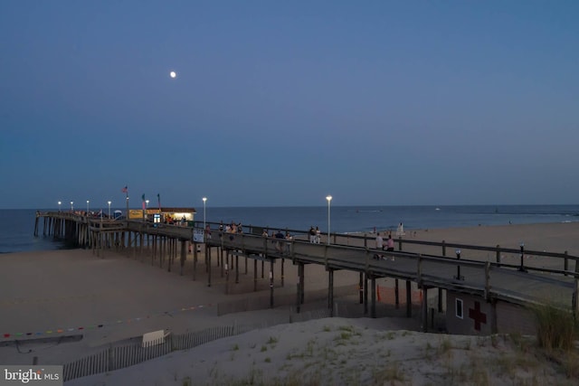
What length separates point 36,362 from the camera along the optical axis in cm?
1148

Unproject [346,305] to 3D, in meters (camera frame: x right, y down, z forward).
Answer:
(2.43, 4.86, 18.50)

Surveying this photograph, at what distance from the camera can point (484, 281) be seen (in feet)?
38.6

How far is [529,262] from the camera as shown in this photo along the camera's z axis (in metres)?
27.5

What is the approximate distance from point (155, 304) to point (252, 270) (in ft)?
35.0

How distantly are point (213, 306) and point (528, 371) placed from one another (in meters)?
15.7

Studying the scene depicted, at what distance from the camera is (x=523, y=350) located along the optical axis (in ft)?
22.0

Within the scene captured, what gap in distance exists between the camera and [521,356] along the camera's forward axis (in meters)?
6.41

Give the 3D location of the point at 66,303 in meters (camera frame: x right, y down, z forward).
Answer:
(-11.08, 5.48, 21.39)

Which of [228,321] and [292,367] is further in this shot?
[228,321]

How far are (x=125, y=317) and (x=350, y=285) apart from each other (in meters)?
11.3

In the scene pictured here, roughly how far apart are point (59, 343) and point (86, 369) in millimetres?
6148

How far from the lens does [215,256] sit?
120 feet

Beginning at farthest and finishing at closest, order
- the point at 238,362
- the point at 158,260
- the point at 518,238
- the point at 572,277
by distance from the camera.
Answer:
the point at 518,238
the point at 158,260
the point at 572,277
the point at 238,362

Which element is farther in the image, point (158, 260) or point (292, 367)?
point (158, 260)

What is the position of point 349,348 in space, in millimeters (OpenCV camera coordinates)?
(1208, 3125, 8648)

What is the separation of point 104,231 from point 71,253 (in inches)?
151

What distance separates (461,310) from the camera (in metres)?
12.5

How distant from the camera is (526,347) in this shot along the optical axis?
677 centimetres

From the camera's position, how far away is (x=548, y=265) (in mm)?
25281

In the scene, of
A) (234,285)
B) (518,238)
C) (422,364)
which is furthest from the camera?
(518,238)

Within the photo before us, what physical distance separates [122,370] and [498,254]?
1253cm

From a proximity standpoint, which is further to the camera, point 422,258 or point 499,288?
point 422,258
